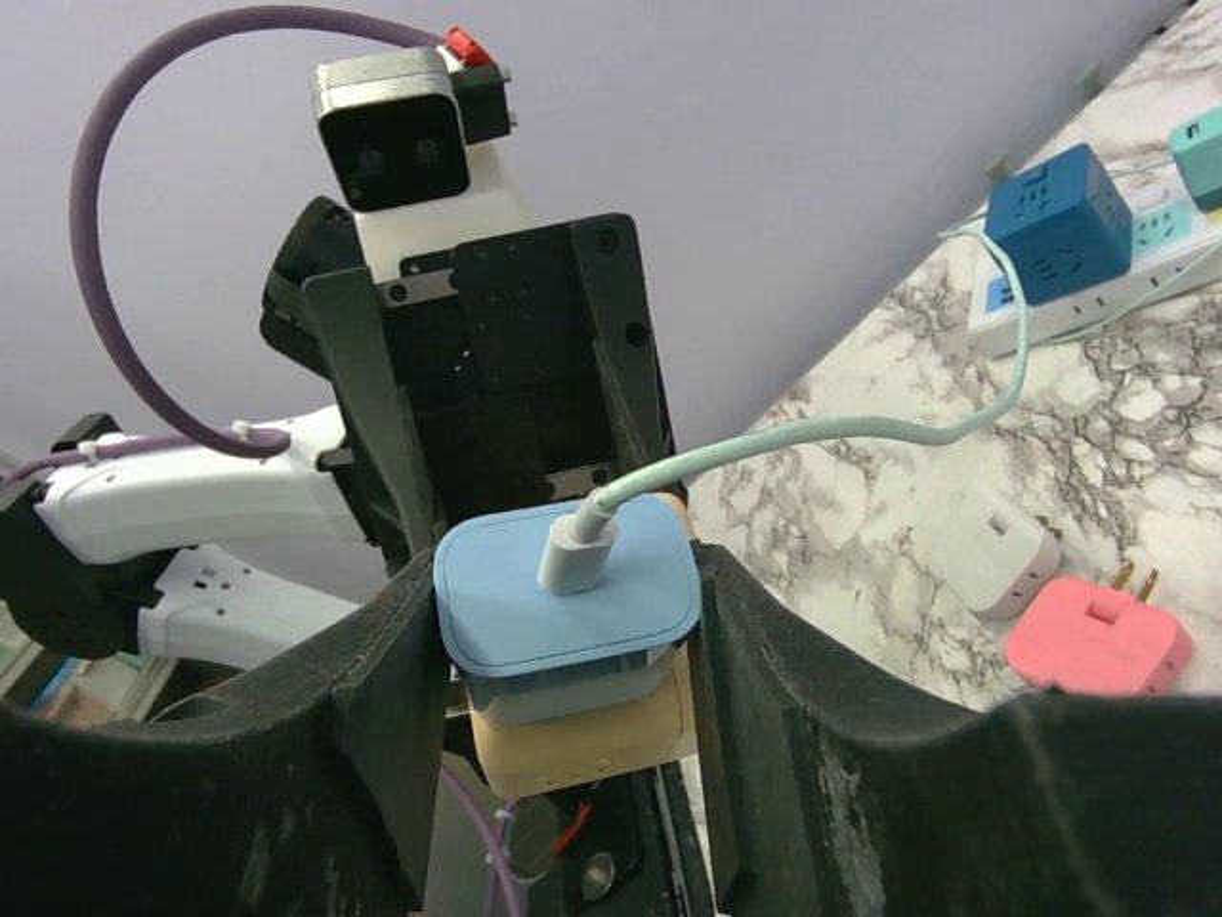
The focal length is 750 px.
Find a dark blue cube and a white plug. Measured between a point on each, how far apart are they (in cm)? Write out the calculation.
Dark blue cube: at (1058, 218), depth ≈ 41.9 cm
White plug: at (995, 554), depth ≈ 39.4 cm
Difference across the image ≈ 19.3 cm
Depth difference = 41.9 - 39.4 = 2.5 cm
Straight-line distance = √(difference across the image² + depth difference²) = √(19.3² + 2.5²) = 19.5 cm
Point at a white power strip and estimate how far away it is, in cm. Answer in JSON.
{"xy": [1173, 234], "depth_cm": 42.5}
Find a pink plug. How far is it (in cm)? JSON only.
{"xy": [1089, 639], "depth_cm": 33.7}
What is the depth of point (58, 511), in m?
0.397
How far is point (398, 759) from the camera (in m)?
0.090
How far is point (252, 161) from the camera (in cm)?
60.3
